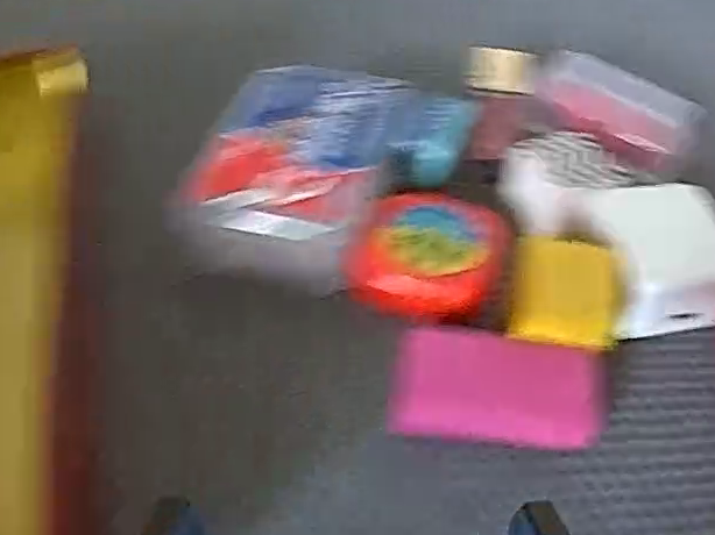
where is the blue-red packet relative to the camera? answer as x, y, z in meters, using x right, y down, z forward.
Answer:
(-0.023, -0.058, 0.266)
